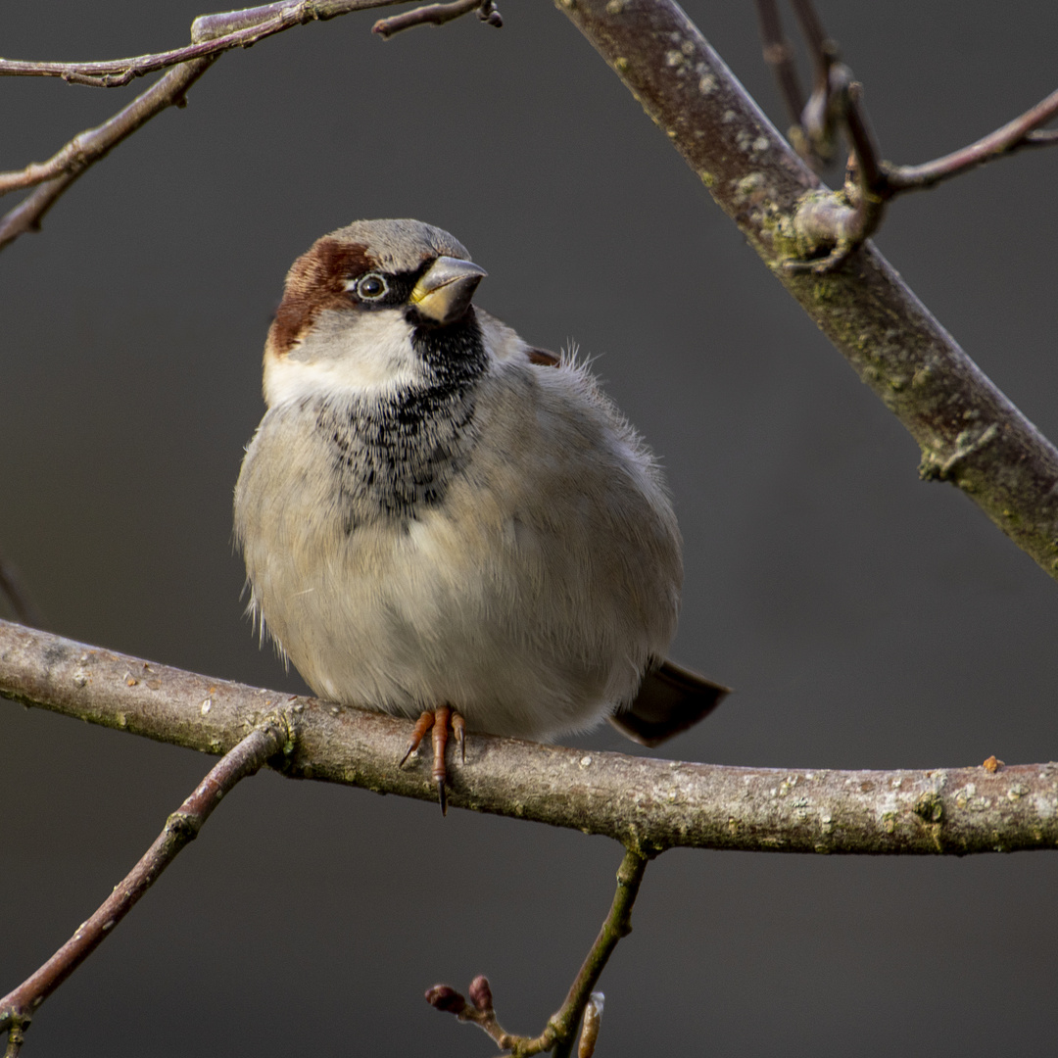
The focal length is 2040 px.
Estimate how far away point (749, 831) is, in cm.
27.2
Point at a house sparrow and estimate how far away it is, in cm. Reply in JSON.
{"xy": [455, 511], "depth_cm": 31.9}
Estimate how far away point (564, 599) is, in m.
0.329
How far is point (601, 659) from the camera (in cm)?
34.3
